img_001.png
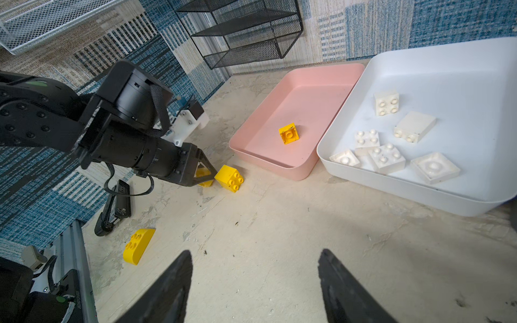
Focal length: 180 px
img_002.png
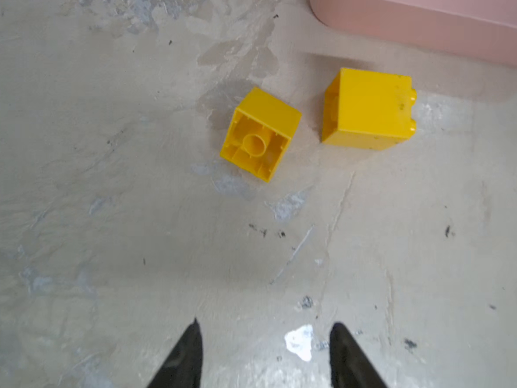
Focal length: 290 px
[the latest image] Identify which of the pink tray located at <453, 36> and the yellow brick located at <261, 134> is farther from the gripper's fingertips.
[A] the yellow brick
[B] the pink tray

B

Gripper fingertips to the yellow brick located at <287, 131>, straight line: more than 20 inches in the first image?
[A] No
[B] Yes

A

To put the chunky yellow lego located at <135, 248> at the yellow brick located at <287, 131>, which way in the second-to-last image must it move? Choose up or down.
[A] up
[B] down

A

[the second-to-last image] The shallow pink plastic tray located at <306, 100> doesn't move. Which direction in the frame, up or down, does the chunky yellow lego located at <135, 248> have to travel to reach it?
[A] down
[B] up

B

